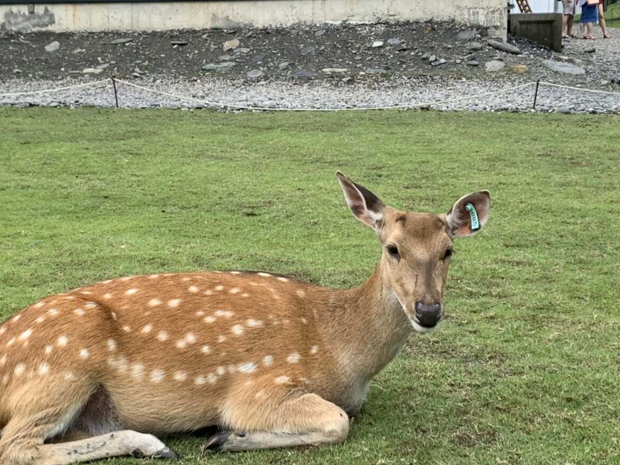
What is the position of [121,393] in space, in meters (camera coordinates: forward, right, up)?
(4.18, -0.87, -0.74)

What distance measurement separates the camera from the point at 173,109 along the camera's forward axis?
50.0 feet

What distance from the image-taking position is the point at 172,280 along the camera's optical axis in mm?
4669

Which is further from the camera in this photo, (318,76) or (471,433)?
(318,76)

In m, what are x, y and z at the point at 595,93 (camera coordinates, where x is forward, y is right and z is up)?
(16.05, 5.00, 2.44)

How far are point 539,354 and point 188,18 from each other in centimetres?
1682

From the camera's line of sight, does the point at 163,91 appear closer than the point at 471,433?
No

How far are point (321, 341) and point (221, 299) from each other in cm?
54

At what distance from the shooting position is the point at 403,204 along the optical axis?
29.3ft

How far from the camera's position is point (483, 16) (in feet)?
65.2

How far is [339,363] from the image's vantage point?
4428mm

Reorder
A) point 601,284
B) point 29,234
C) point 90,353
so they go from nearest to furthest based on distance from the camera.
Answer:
1. point 90,353
2. point 601,284
3. point 29,234

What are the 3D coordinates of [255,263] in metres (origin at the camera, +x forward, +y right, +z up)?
(7.05, -0.42, -0.24)

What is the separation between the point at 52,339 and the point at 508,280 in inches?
143

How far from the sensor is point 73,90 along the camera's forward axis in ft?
56.4

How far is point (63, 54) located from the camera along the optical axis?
64.2ft

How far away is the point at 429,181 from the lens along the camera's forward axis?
32.9 feet

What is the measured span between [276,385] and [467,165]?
23.4 ft

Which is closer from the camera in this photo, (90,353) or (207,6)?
(90,353)

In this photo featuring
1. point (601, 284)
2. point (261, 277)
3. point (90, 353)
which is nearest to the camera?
point (90, 353)

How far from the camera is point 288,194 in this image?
9488mm

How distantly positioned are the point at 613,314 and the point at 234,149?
6880 millimetres

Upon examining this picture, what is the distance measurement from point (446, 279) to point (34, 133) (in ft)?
32.7
